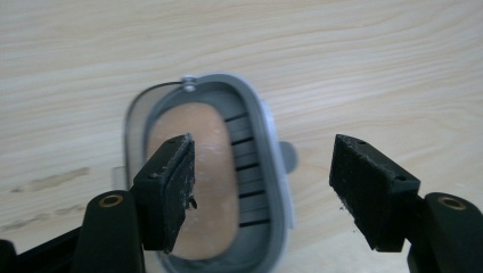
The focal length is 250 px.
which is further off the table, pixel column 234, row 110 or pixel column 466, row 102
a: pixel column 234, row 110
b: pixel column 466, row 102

a

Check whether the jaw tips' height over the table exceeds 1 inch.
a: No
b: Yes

b

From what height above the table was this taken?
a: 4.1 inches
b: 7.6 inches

b

